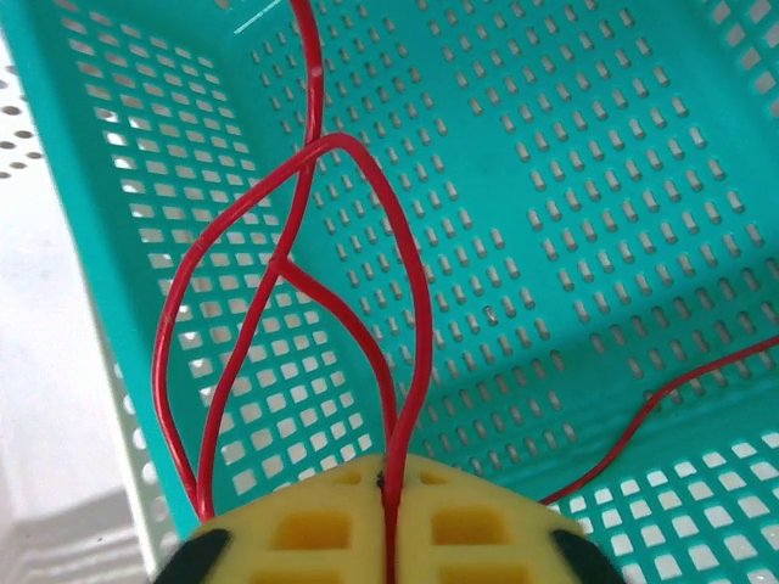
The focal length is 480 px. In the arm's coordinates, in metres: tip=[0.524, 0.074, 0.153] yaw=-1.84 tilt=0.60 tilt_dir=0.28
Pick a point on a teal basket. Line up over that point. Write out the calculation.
Teal basket: pixel (577, 151)
Spot straight below the gripper: (489, 388)
Offset right in the picture ≈ 0.040 m
Offset up in the picture ≈ 0.104 m
Picture right, in the arm's axes = (cos(yaw), sin(yaw)) = (cos(-1.84), sin(-1.84)) = (-0.266, -0.964)
Picture up, in the arm's axes = (-sin(yaw), cos(yaw)) = (0.964, -0.266)
Move = offset right * picture right + offset up * picture up = 0.040 * (-0.266, -0.964) + 0.104 * (0.964, -0.266) = (0.090, -0.066) m
Target = tip + move = (0.524, 0.074) + (0.090, -0.066) = (0.614, 0.008) m
Length of the move = sqrt(0.090^2 + (-0.066)^2) = 0.112 m
Already lined up (within 0.02 m)? 0.112 >= 0.02, so no
